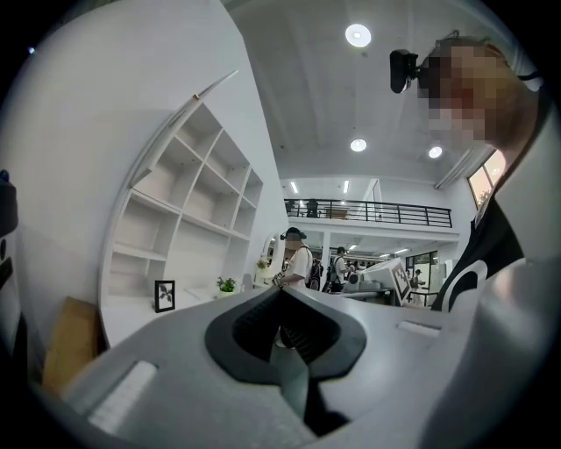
Of point 354,210 and point 278,233, the one in front from the camera's view is point 278,233.
Of point 332,188 and point 257,113, the one farther from the camera is point 332,188.
In this photo, of point 269,193 and point 339,160, the more distant one is point 339,160.
